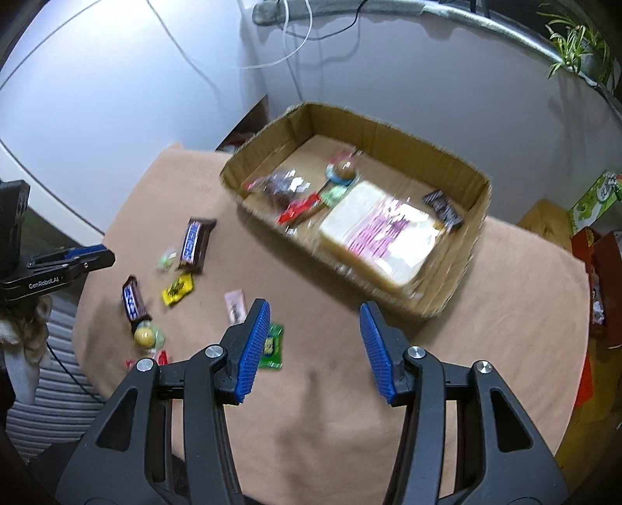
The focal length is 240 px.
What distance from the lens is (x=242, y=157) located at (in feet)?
0.859

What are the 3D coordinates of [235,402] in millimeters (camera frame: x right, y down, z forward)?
(-25, 51, 63)

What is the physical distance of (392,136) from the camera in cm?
24.8

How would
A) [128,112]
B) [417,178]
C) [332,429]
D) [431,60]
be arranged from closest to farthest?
[332,429] < [417,178] < [128,112] < [431,60]

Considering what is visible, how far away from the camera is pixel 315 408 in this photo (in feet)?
0.616

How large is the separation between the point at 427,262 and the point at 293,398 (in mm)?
187

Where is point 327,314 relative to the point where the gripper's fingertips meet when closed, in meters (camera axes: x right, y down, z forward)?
(0.014, 0.031, 0.099)

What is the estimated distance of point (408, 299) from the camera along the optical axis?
18.6 centimetres

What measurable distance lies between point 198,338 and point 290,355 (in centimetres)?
10.7

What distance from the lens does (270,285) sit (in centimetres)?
24.9

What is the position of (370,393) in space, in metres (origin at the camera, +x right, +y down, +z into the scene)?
(0.054, 0.138, 0.188)

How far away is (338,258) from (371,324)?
0.125 meters

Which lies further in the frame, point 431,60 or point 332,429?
point 431,60

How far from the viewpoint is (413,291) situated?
19.1cm

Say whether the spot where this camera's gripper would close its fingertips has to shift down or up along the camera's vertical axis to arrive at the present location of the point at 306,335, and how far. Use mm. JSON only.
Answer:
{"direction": "down", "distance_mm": 51}

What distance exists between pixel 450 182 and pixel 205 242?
0.993 feet

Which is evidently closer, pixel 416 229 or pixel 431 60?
pixel 416 229

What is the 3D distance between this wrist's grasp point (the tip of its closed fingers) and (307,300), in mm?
109

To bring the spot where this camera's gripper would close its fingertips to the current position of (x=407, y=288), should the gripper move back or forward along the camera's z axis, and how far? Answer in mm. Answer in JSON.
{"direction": "forward", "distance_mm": 60}

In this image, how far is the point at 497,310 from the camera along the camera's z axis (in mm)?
197

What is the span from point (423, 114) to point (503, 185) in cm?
35.2

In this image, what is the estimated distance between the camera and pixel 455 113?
0.466m

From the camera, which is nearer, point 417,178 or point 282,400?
point 282,400

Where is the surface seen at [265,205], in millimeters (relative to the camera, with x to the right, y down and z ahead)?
(-58, -49, 285)

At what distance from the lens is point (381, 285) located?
0.197 meters

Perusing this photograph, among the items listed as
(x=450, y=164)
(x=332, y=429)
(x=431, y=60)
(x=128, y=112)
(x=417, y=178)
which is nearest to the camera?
(x=332, y=429)

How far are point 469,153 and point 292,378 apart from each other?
70.4cm
